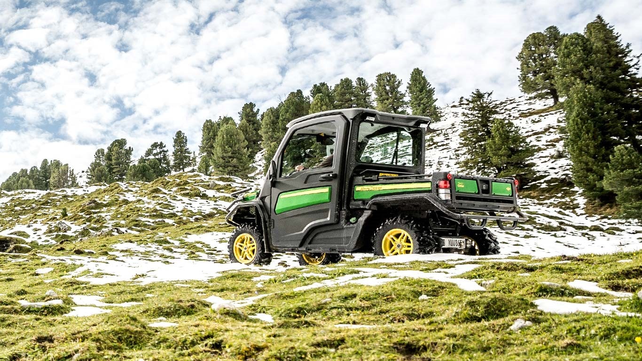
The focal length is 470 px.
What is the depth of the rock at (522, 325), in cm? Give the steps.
Opposite edges: (509, 329), (531, 321)
Real size ≈ 18.3 cm
Size in the image = √((531 - 509)² + (329 - 321)²) = 23 px
Distance = focal length × real size / size in the image = 470 × 18.3 / 23 = 374.0 cm
